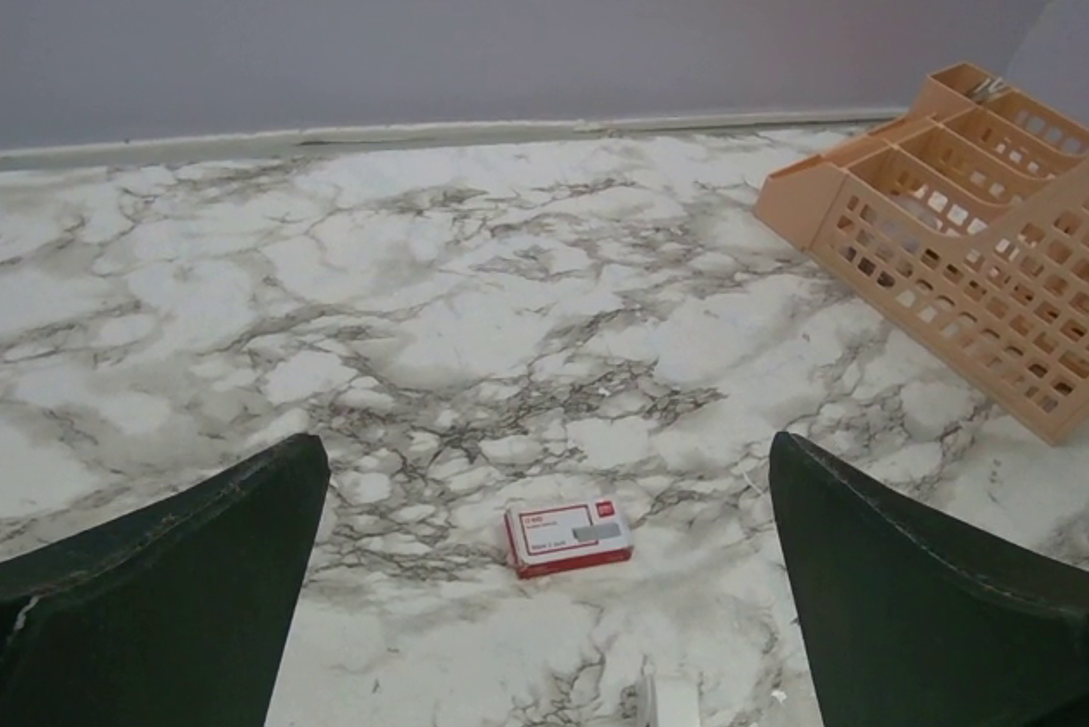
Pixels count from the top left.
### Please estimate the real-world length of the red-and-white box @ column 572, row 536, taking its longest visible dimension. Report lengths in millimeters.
About 69 mm, I think.

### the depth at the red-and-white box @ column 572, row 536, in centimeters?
It's about 43.4 cm away.

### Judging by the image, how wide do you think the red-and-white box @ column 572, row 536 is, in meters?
Something like 0.037 m.

